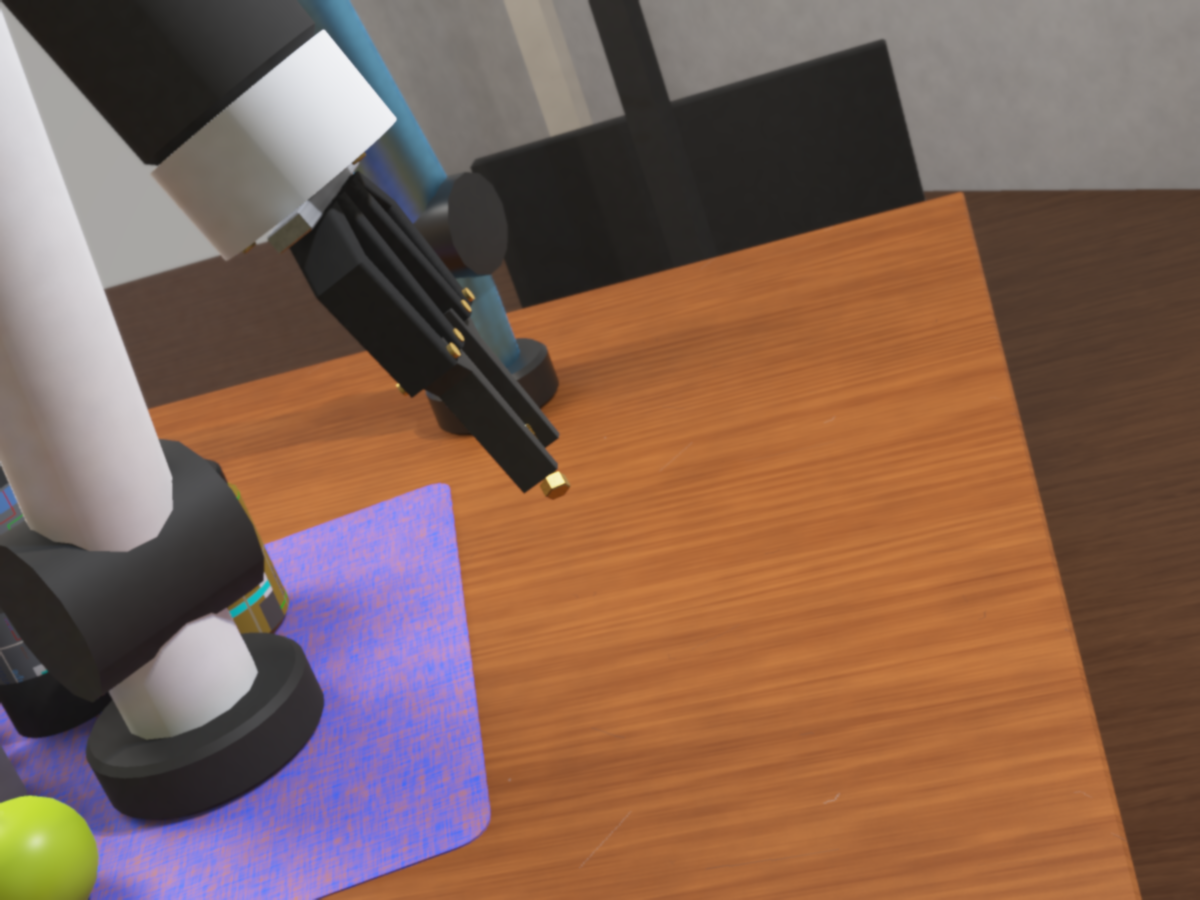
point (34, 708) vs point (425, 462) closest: Point (34, 708)
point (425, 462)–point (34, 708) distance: 32.5 cm
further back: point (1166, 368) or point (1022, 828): Point (1166, 368)
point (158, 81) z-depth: 43.2 cm
